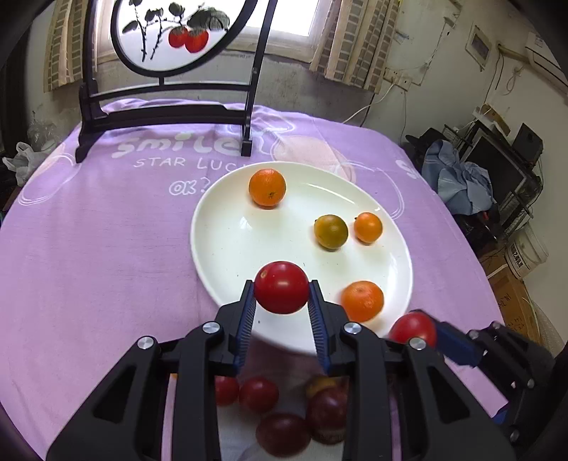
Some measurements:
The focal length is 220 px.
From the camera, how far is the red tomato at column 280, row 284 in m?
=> 0.106 m
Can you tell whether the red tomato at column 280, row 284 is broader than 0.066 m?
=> No
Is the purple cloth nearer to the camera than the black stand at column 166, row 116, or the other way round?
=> The purple cloth
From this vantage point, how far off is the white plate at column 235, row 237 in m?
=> 0.235 m
